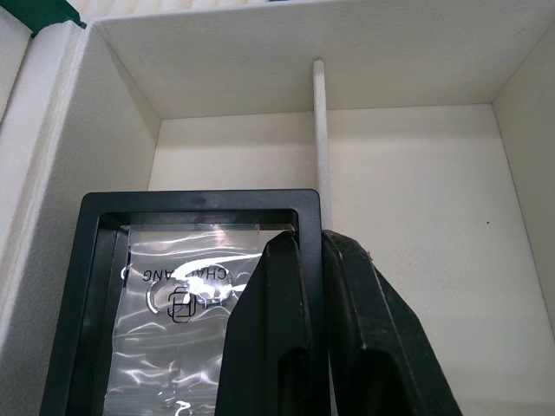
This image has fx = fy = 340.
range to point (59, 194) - 99 millimeters
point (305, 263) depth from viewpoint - 84 millimeters
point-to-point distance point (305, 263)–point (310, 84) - 83 millimeters
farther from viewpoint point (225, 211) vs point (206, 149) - Point (206, 149)
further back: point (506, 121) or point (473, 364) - Point (506, 121)
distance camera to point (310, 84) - 137 millimeters
